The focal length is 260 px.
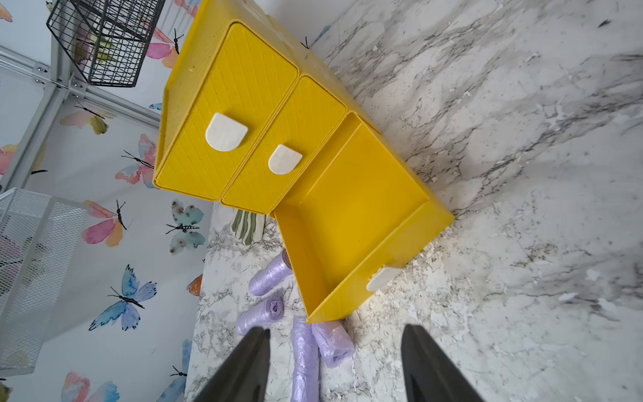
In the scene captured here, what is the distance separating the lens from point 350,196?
364 millimetres

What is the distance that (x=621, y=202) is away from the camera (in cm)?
18.0

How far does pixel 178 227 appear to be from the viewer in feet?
2.48

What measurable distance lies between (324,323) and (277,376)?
160 mm

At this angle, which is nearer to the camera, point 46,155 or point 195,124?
point 195,124

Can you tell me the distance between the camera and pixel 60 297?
1.864 feet

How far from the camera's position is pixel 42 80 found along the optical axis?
61.3 cm

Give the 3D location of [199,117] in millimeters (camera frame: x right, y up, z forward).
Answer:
(-117, 75, 249)

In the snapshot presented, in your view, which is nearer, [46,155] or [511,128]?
[511,128]

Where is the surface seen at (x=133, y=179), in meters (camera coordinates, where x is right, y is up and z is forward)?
(-0.510, 0.056, 0.711)

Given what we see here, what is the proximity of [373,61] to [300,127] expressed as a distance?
208 millimetres

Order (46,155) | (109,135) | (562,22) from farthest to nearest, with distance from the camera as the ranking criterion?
(109,135), (46,155), (562,22)

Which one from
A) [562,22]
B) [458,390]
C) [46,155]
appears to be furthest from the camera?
[46,155]

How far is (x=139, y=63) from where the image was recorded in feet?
1.54

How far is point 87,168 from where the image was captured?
651mm

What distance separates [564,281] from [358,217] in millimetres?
208

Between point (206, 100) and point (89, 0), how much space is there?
43.2cm

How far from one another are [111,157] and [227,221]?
35.1cm

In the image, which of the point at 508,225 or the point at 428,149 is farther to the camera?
the point at 428,149

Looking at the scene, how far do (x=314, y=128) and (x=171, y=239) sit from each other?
2.051 feet

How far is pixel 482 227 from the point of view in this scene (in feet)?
0.79

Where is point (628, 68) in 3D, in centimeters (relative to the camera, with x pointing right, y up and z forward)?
(24.1, 9.7, 19.2)

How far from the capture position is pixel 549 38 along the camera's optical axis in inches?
9.30
